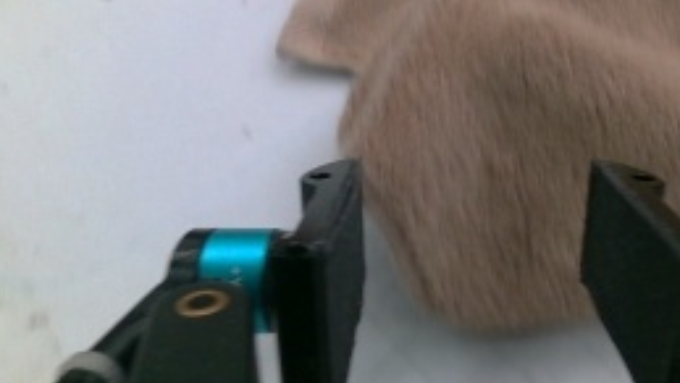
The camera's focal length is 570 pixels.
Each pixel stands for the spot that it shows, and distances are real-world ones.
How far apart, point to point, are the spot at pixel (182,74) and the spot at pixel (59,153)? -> About 50 millimeters.
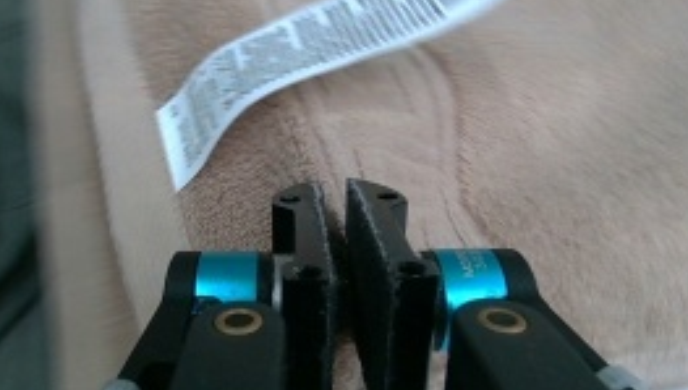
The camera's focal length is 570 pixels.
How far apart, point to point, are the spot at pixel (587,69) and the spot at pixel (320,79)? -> About 95 millimeters.
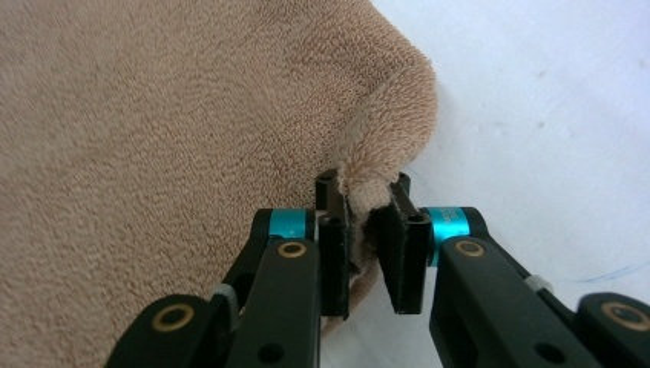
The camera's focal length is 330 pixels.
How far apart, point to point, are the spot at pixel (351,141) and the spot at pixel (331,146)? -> About 10 millimeters.
